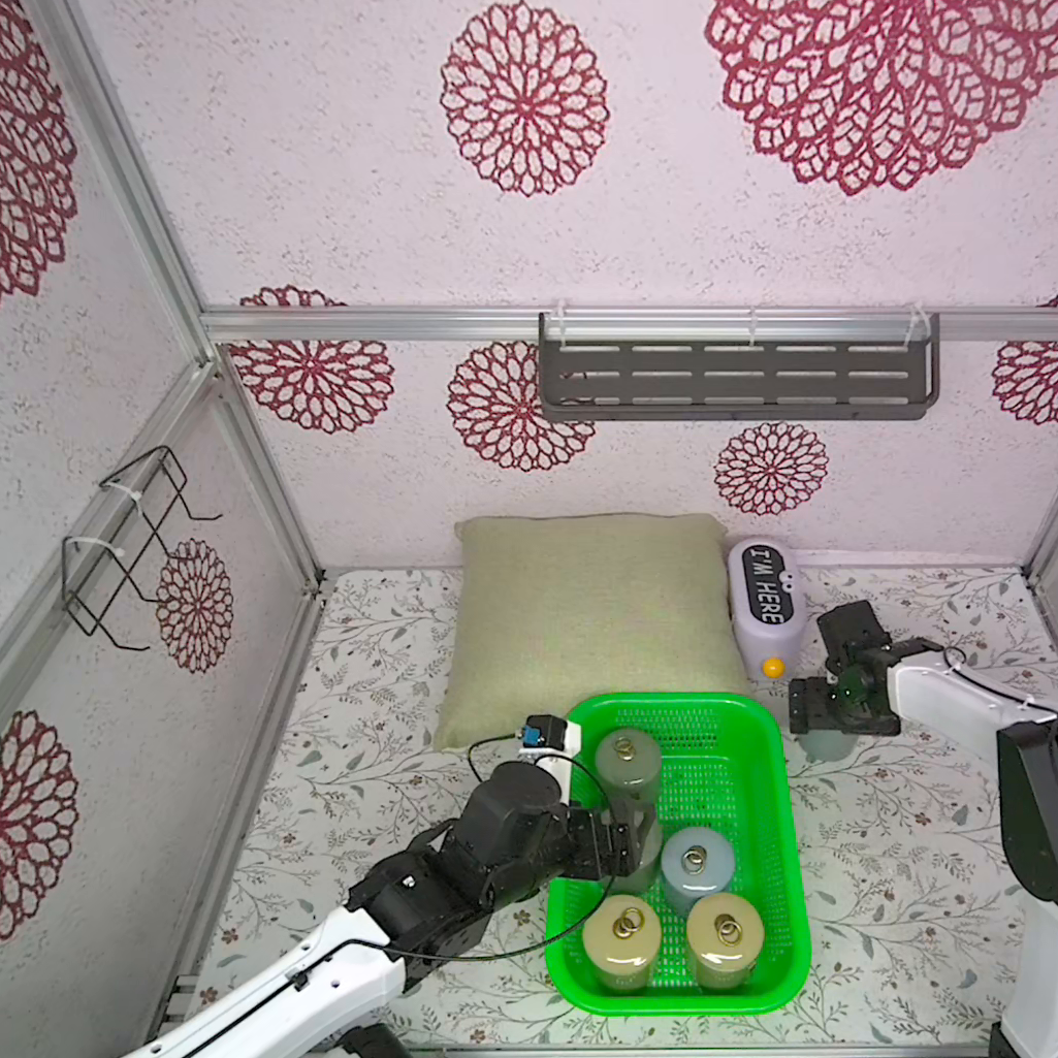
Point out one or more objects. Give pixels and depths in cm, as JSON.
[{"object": "green square pillow", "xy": [627, 605], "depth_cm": 101.9}]
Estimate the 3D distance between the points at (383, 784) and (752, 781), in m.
0.48
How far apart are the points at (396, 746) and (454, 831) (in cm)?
48.7
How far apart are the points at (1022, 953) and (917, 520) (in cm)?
76.0
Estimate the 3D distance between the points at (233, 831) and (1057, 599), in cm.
127.1
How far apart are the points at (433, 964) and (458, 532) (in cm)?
79.2
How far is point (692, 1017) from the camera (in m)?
0.82
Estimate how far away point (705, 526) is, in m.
1.21
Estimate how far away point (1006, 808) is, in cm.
56.9
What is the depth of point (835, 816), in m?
0.97
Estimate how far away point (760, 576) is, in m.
1.09
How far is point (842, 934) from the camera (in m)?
0.88
